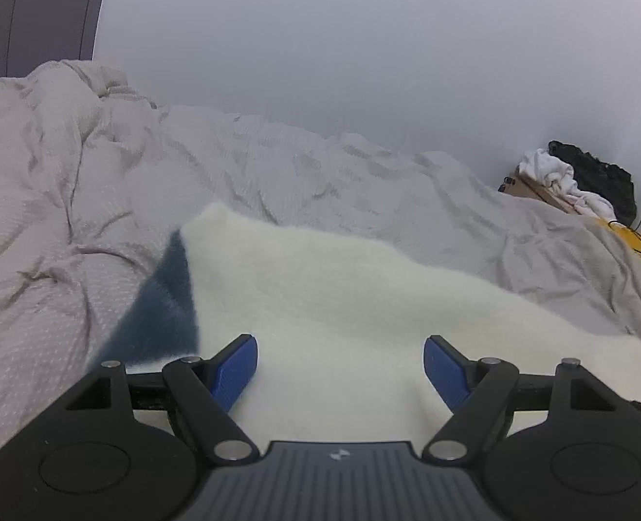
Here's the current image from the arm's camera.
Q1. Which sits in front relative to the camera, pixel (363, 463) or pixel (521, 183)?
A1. It's pixel (363, 463).

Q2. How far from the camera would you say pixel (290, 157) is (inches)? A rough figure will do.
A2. About 21 in from the camera.

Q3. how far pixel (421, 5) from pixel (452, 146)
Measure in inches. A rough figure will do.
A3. About 18 in.

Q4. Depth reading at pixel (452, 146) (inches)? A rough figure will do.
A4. Around 42 in.

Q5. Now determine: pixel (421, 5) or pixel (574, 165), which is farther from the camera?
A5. That's pixel (574, 165).

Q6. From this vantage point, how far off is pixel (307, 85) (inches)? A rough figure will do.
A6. The camera is 39 in from pixel (307, 85).

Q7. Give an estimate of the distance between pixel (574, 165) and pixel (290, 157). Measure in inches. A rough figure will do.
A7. About 41 in, straight-line.

